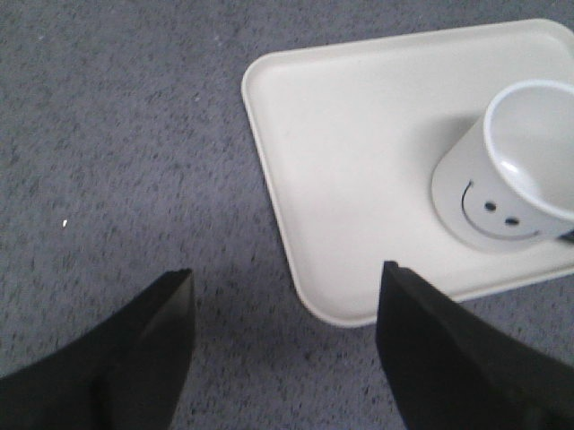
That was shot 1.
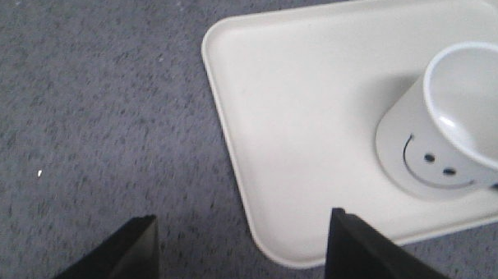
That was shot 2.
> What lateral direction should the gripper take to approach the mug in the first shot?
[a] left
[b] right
[b] right
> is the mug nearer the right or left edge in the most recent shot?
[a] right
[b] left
[a] right
